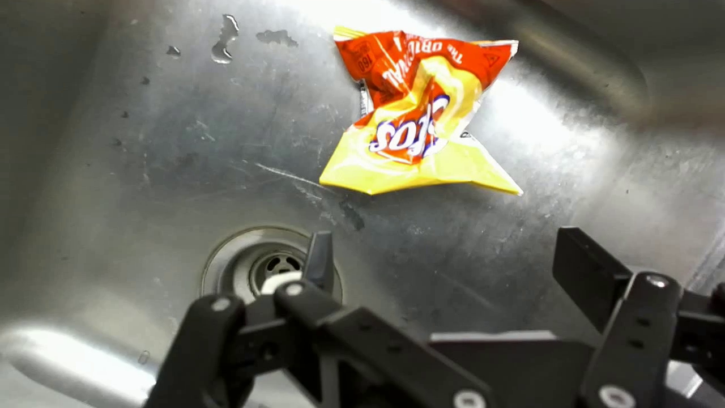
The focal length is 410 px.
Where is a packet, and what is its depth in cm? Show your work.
Position in the image: (419, 122)
Endpoints: (420, 186), (432, 38)
Size in pixels = sqrt((432 - 420)**2 + (186 - 38)**2) = 148 px
Physical size ~ 8.9 cm
Depth = focal length * physical size / size in pixels = 410 * 8.9 / 148 = 24.7 cm
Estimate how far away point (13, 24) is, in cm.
22.0
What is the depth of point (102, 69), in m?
0.29
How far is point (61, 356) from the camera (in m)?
0.32
